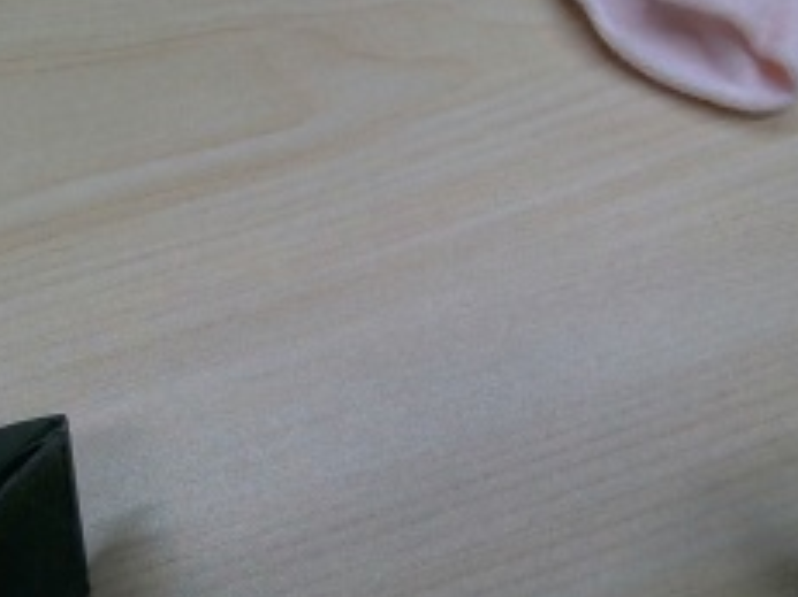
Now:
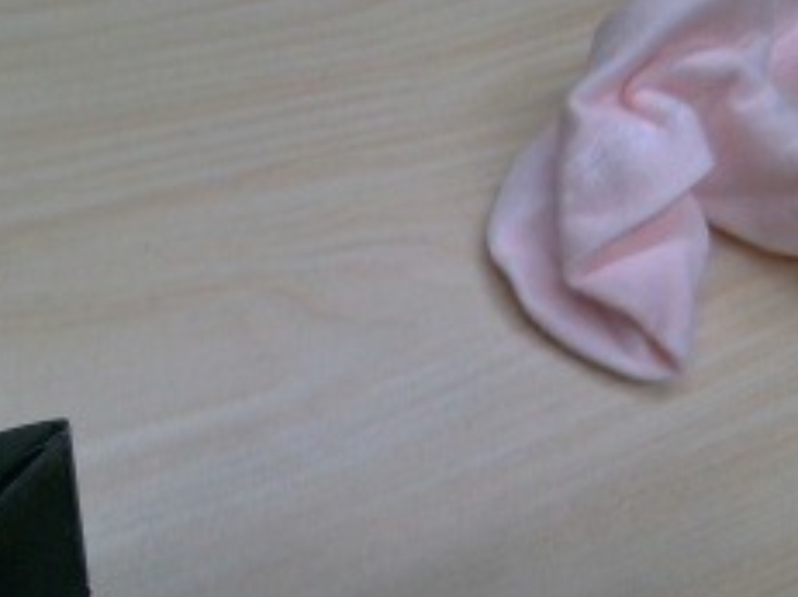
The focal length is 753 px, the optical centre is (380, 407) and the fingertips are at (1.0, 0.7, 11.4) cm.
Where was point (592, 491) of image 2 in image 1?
[687, 230]
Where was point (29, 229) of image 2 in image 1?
out of view
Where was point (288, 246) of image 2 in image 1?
out of view
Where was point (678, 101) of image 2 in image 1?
out of view
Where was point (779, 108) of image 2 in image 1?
out of view
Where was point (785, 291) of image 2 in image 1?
out of view
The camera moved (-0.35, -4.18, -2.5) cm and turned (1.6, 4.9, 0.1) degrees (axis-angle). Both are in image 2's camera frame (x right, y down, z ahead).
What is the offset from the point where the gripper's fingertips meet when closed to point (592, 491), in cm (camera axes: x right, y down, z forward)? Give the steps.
In image 1: (687, 230)
Lens distortion: small
Corrected for the turn = (687, 230) rotated by (-1.6, -4.9, -0.1) degrees = (612, 257)
Shift in y = 257 - 491 = -234 px
Pixels from centre = 257 - 407 = -150 px
Depth = (focal length · move down - pixels from centre · move ahead) / shift = (753 · (-4.18) - (-150) · (-2.5)) / (-234) = (-3147.54 - 375) / (-234) = -3522.54 / (-234) = 15.1 cm
Right of the camera = (x - centre x) · depth / focal length = (592 - 380) · 15.1 / 753 = 4.3 cm
Down from the camera = (y - centre y) · depth / focal length = (491 - 407) · 15.1 / 753 = 1.7 cm
Offset = (right, down, depth) - fingertips = (4.3, 1.7, 15.1) - (1.0, 0.7, 11.4) = (3.3, 1.0, 3.7) cm
Would closing now pinch that exact spot? no
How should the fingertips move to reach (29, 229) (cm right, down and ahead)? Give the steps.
In image 1: out of view, so can't triangulate
Depth ≈ 17.0 cm
Right of the camera = (x - centre x) · depth / focal length = (29 - 380) · 17.0 / 753 = -7.9 cm
Down from the camera = (y - centre y) · depth / focal length = (229 - 407) · 17.0 / 753 = -4.0 cm
Offset = (right, down, depth) - fingertips = (-7.9, -4.0, 17.0) - (1.0, 0.7, 11.4) = (-8.9, -4.7, 5.6) cm
Would closing now pinch that exact spot? no
